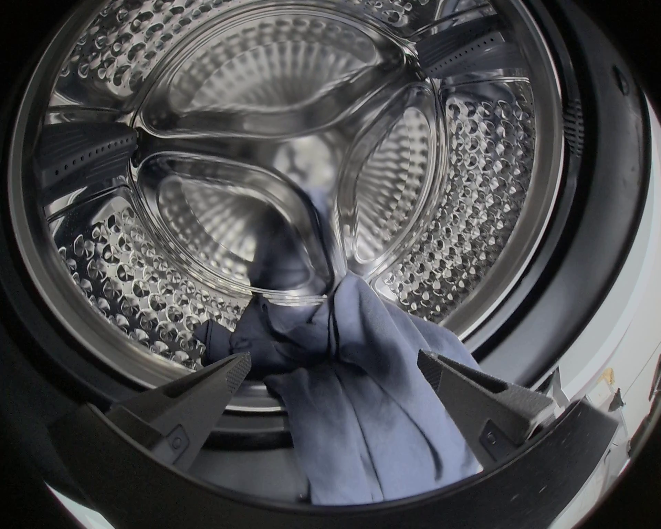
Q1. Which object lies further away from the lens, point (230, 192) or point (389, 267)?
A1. Point (389, 267).

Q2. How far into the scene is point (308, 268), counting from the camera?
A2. Approximately 313 millimeters.

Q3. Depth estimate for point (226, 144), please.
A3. Approximately 182 millimeters.

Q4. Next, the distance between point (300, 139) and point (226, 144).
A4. Approximately 96 millimeters.

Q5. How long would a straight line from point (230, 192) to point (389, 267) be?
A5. Approximately 316 millimeters.

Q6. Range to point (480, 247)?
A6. Approximately 229 millimeters.

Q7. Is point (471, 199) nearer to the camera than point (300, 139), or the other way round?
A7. Point (300, 139).

